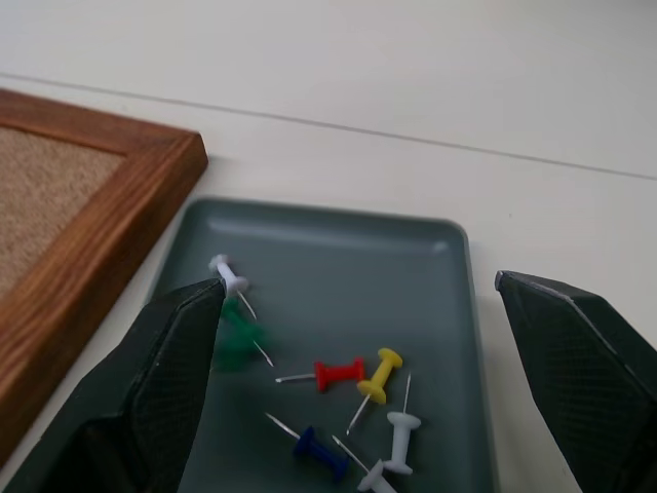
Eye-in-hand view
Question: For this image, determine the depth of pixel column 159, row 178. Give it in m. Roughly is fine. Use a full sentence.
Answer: Judging by eye, pixel column 159, row 178 is 0.14 m from the camera.

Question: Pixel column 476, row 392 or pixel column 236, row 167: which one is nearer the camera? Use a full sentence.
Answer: Depth-wise, of pixel column 476, row 392 and pixel column 236, row 167, the nearer is pixel column 476, row 392.

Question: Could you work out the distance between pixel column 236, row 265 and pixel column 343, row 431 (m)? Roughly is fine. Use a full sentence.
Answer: Pixel column 236, row 265 and pixel column 343, row 431 sit about 0.06 m from each other.

